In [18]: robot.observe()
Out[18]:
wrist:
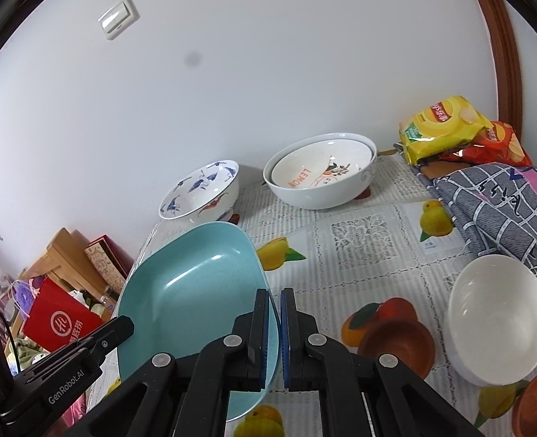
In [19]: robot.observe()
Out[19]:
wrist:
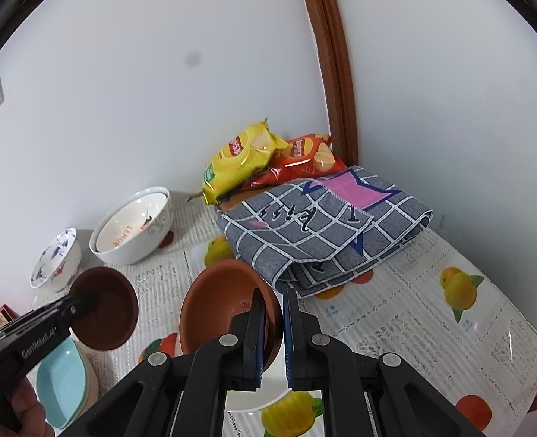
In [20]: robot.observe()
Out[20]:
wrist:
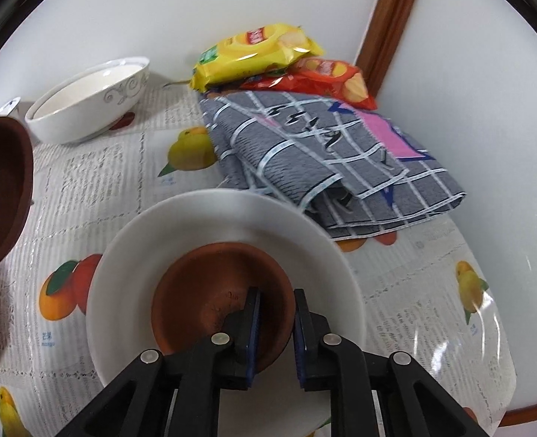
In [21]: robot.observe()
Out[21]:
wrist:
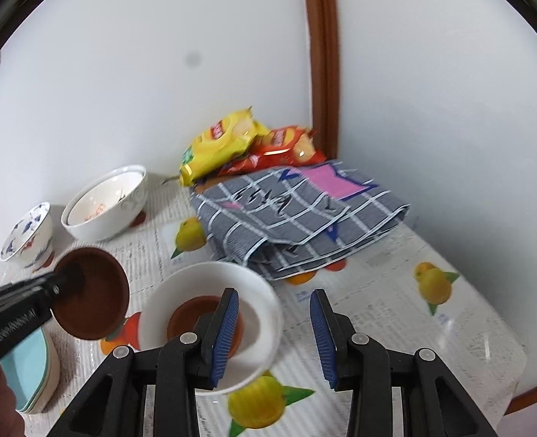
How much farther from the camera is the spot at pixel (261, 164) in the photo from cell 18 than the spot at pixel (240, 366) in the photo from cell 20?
43.3 cm.
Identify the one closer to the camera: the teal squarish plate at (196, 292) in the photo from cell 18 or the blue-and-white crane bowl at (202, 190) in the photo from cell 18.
The teal squarish plate.
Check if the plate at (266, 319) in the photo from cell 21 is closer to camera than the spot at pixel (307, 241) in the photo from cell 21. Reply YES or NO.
YES.
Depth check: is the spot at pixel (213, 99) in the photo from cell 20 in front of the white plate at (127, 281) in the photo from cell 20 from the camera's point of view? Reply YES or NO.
NO.
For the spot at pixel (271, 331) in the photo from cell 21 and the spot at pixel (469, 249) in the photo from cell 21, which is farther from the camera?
The spot at pixel (469, 249) in the photo from cell 21.
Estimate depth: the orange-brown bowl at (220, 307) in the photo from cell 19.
13.0 cm.
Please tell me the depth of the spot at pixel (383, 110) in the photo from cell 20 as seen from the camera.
44.5 cm.
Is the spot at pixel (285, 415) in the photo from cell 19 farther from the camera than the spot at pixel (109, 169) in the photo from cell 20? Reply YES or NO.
NO.
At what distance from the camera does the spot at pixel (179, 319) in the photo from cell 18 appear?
16.3 cm.
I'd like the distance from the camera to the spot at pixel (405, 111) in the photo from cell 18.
38.5 cm.
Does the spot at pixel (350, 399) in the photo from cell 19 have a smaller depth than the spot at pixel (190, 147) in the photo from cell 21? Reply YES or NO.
YES.
